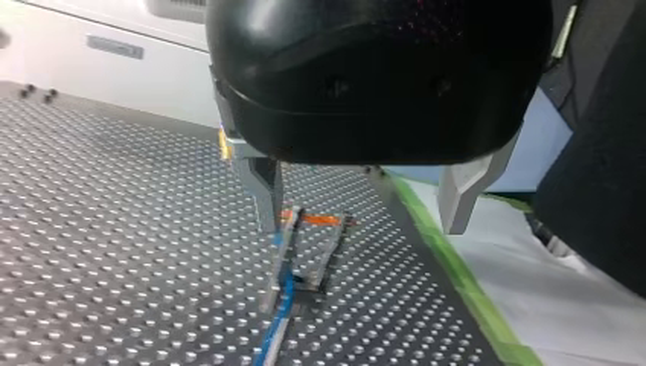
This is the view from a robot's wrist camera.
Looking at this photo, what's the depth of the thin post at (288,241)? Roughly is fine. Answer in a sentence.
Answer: From where the picture was taken, the thin post at (288,241) is about 229 mm away.
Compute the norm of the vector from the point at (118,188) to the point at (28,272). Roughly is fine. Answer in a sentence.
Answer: Taking depth into account, the point at (118,188) and the point at (28,272) are 162 mm apart.
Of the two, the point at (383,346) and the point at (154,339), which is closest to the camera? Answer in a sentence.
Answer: From the camera's viewpoint, the closer of the point at (383,346) and the point at (154,339) is the point at (154,339).
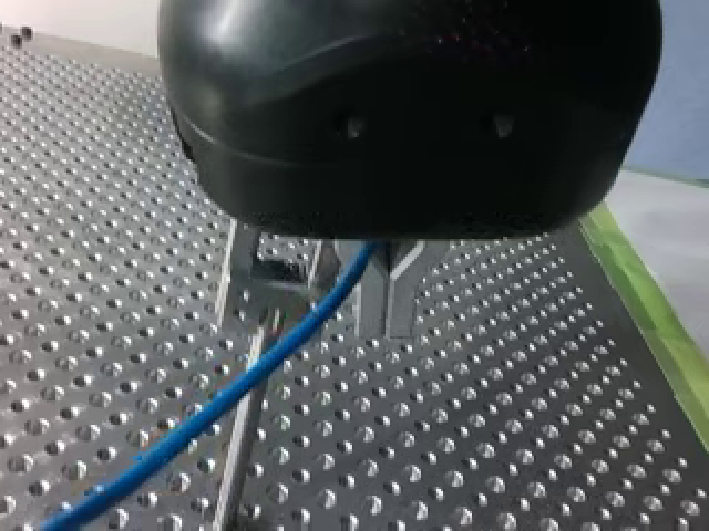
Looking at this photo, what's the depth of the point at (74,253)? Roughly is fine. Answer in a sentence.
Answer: From where the picture was taken, the point at (74,253) is about 379 mm away.
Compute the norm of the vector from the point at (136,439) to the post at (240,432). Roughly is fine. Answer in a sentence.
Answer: Taking depth into account, the point at (136,439) and the post at (240,432) are 83 mm apart.
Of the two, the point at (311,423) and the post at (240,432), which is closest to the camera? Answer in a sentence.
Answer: From the camera's viewpoint, the closer of the point at (311,423) and the post at (240,432) is the post at (240,432).
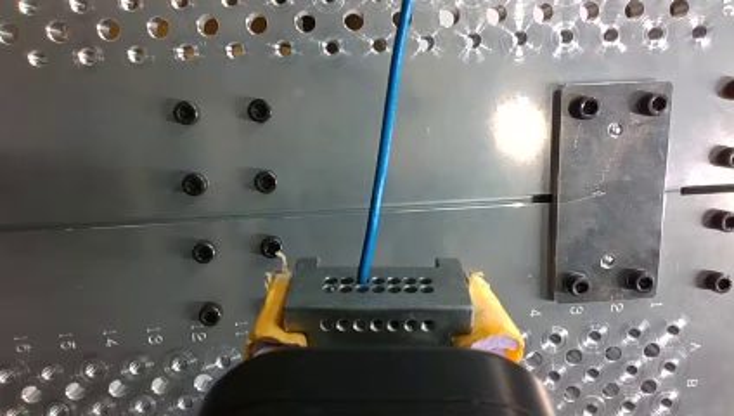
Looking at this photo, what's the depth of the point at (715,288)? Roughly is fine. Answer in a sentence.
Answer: From where the picture was taken, the point at (715,288) is about 249 mm away.
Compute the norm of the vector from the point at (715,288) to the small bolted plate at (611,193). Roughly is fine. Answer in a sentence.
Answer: Taking depth into account, the point at (715,288) and the small bolted plate at (611,193) are 73 mm apart.
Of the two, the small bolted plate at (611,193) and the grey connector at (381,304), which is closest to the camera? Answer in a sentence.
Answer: From the camera's viewpoint, the closer of the small bolted plate at (611,193) and the grey connector at (381,304) is the grey connector.
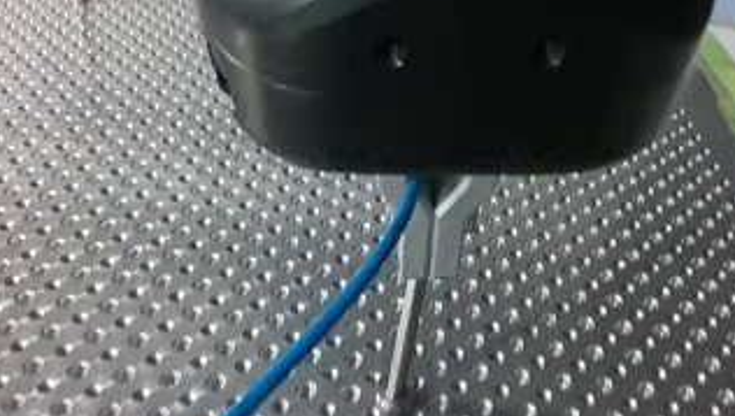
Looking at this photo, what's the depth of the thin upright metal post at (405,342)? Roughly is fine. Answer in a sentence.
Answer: From where the picture was taken, the thin upright metal post at (405,342) is about 290 mm away.
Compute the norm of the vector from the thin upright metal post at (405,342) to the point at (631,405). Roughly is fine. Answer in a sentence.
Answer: Taking depth into account, the thin upright metal post at (405,342) and the point at (631,405) are 121 mm apart.
